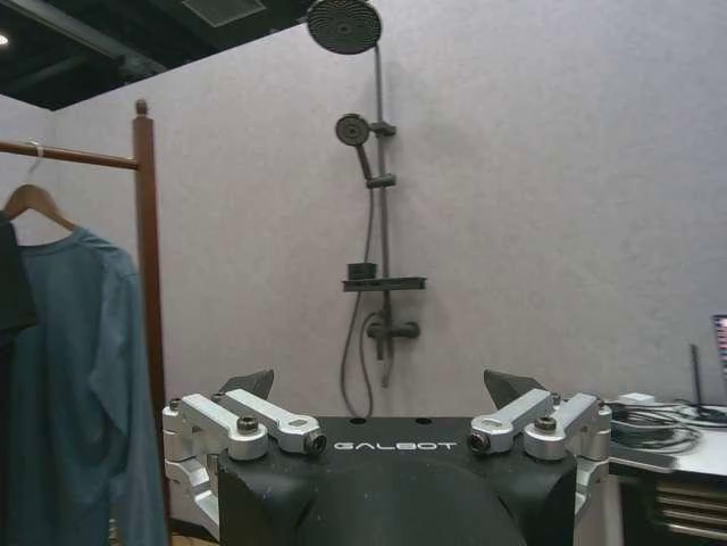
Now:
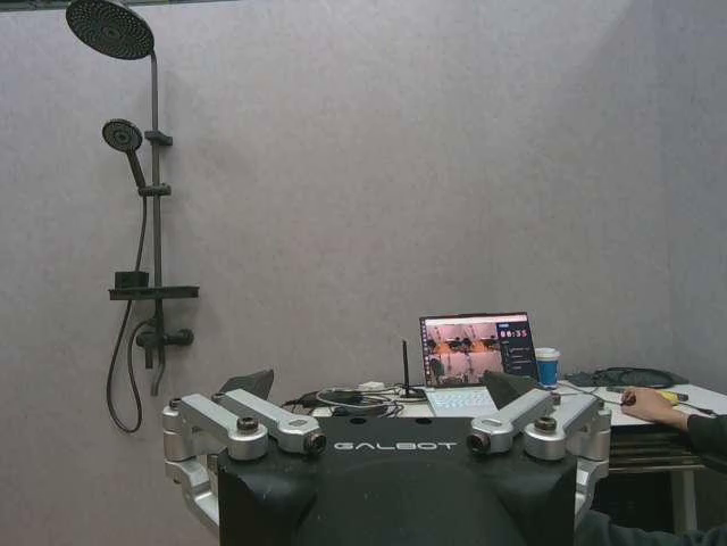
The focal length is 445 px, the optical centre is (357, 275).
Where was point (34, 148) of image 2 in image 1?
[278, 154]
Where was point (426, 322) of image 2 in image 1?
[722, 322]
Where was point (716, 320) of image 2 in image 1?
out of view
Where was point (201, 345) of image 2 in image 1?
[428, 339]
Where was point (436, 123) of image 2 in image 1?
out of view
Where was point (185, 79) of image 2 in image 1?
[407, 65]
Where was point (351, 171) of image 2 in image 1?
[601, 137]
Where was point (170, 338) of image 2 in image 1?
[398, 330]
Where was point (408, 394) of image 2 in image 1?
[701, 415]
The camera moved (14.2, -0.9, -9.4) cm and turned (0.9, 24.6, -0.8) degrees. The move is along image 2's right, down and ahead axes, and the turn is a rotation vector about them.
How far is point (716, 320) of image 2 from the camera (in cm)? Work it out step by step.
In image 1: out of view, so can't triangulate
Depth ≈ 137.8 cm
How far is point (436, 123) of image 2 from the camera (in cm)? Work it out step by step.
In image 1: out of view, so can't triangulate
Depth ≈ 161.3 cm
